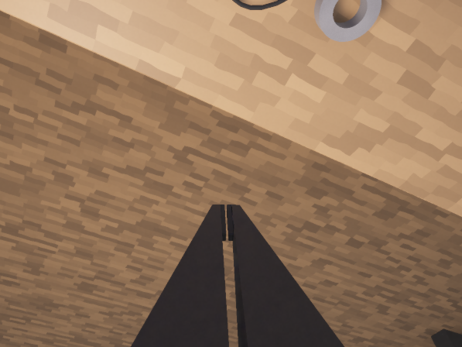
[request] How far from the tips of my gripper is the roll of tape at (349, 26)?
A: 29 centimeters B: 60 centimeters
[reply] A
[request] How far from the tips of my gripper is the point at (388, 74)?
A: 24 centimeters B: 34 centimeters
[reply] B
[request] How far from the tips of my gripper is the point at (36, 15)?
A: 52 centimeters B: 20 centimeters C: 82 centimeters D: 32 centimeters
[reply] D
